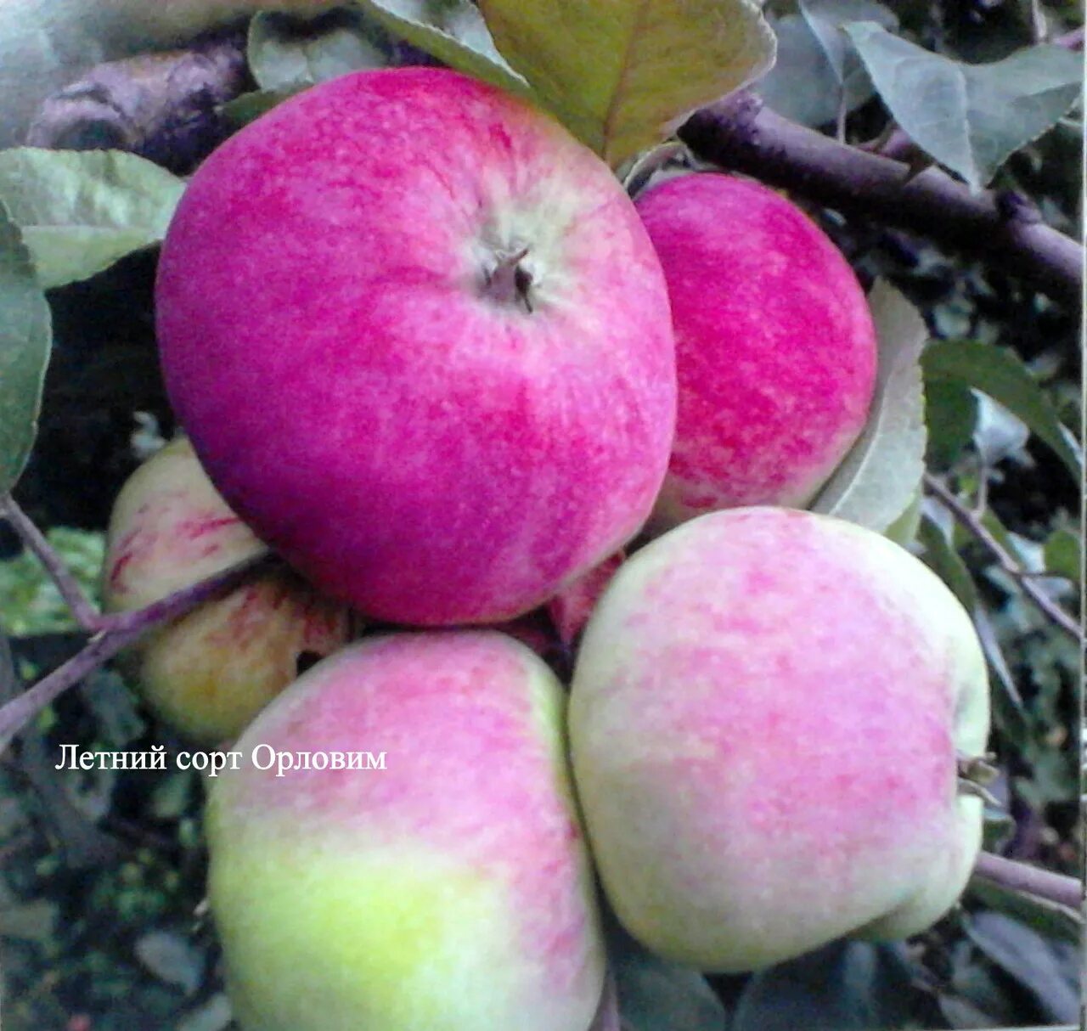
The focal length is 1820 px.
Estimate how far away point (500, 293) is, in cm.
25.9
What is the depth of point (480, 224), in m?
0.263
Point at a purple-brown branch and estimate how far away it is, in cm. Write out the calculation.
Location: (888, 192)
Endpoints: (693, 116), (1080, 267)
Apparent size = sqrt((1080 - 693)^2 + (267 - 116)^2) = 415 px
Actual size ≈ 7.6 cm
Depth = focal length * actual size / apparent size = 1820 * 7.6 / 415 = 33.3 cm
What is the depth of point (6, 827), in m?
0.296
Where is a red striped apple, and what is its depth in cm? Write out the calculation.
Location: (422, 347)
Endpoints: (283, 104), (557, 586)
Apparent size = sqrt((557 - 283)^2 + (586 - 104)^2) = 554 px
Actual size ≈ 7.9 cm
Depth = focal length * actual size / apparent size = 1820 * 7.9 / 554 = 26.0 cm
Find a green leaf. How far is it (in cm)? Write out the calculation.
Location: (888, 425)
Endpoints: (869, 526), (905, 301)
Apparent size = sqrt((905 - 869)^2 + (526 - 301)^2) = 228 px
Actual size ≈ 3.9 cm
Depth = focal length * actual size / apparent size = 1820 * 3.9 / 228 = 31.1 cm
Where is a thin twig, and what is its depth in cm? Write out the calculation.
Location: (1004, 558)
Endpoints: (925, 473), (1079, 640)
Apparent size = sqrt((1079 - 925)^2 + (640 - 473)^2) = 227 px
Actual size ≈ 4.8 cm
Depth = focal length * actual size / apparent size = 1820 * 4.8 / 227 = 38.5 cm
